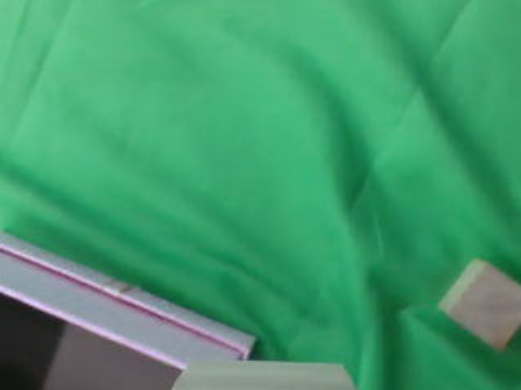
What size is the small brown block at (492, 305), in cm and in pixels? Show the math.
Physical span ≈ 3.5 cm
Edge pixels: (457, 281), (520, 325)
Span in the image = √((520 − 457)² + (325 − 281)²) = 77 px
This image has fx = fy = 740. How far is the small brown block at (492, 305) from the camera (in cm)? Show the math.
Distance from the camera = focal length × physical span ÷ span in the image = 740 × 3.5 ÷ 77 = 33.6 cm
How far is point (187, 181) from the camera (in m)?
0.383
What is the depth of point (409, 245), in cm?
37.4
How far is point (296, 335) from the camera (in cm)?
38.4
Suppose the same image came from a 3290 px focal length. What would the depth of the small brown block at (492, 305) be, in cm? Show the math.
Distance from the camera = focal length × physical span ÷ span in the image = 3290 × 3.5 ÷ 77 = 149.5 cm
